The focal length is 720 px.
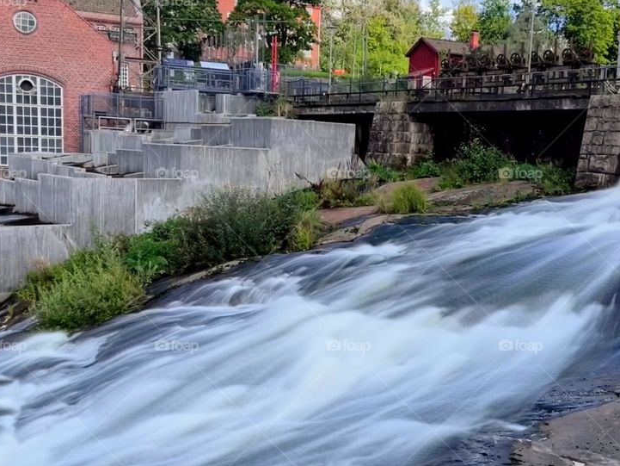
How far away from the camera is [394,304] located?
10641mm

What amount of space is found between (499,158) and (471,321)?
34.6 ft

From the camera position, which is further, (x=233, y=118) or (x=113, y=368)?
(x=233, y=118)

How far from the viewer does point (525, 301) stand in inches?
398

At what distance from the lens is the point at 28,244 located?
14.7 meters

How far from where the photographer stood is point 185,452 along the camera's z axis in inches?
304

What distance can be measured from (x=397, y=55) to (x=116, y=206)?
46.0 metres

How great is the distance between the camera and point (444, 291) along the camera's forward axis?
35.4 feet

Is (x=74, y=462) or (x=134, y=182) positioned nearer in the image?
(x=74, y=462)

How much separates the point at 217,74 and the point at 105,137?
6.99 metres

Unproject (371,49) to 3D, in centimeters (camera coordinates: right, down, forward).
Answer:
(492, -1475, 5809)

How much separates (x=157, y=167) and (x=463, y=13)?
56.8m

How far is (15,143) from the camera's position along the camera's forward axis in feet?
95.4

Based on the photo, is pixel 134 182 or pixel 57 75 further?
pixel 57 75

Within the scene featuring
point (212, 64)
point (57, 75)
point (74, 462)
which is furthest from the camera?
point (212, 64)

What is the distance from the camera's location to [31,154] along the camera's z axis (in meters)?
23.7

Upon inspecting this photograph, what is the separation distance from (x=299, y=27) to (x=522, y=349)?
145ft

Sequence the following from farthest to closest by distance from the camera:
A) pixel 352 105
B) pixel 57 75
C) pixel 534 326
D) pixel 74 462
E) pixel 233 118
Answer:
pixel 57 75 → pixel 352 105 → pixel 233 118 → pixel 534 326 → pixel 74 462

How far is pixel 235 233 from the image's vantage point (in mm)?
14263

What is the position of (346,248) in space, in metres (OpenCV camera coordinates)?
(0.70, 0.29, 13.74)

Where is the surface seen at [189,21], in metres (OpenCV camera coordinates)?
(-8.29, -14.59, 50.12)

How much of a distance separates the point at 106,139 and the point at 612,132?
16.0 m

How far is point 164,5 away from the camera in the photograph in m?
49.4
